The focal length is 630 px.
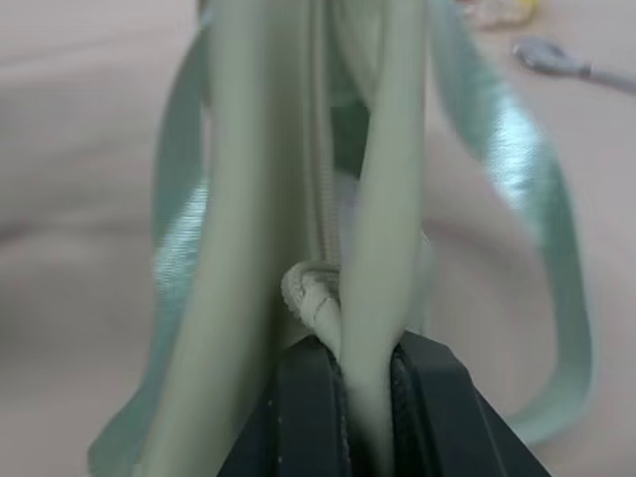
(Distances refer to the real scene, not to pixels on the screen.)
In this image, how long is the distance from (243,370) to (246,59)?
6.5 centimetres

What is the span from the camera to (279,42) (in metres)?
0.13

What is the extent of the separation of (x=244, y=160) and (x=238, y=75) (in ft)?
0.07

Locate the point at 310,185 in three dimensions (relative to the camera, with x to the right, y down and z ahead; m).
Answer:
(-0.002, -0.010, 0.118)

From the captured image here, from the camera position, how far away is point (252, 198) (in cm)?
10.9

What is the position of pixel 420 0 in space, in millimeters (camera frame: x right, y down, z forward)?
(19, -44, 121)

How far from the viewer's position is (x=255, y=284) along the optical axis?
10.2cm

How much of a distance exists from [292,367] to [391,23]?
0.07 metres

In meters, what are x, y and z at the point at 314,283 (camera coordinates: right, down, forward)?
(-0.001, 0.007, 0.095)

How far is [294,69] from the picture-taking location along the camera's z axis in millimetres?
130

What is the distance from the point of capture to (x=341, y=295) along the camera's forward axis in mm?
85

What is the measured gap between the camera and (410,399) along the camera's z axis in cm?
7.0

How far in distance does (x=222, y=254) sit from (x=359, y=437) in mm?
42

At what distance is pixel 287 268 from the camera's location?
108mm

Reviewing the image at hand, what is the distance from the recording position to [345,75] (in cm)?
13.4

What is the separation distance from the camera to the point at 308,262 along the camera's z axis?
4.09 inches
